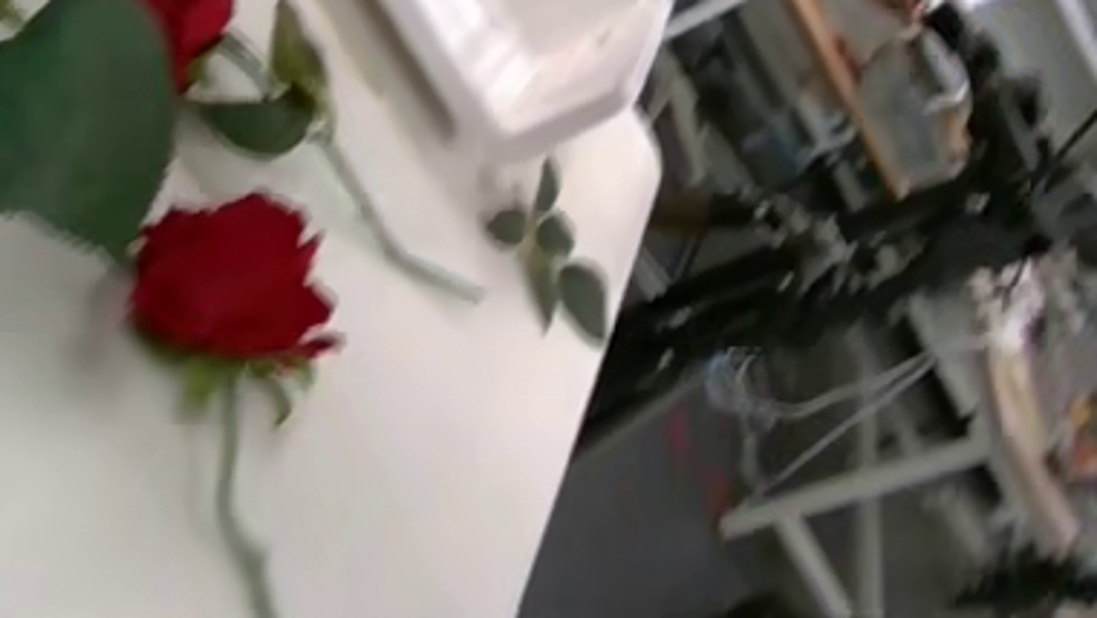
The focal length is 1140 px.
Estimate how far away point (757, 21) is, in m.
3.623
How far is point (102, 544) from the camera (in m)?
0.388
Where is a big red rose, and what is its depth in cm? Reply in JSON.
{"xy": [243, 278], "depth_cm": 43.0}
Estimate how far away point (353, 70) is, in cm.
68.3
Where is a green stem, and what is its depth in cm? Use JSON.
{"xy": [249, 561], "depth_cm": 44.1}
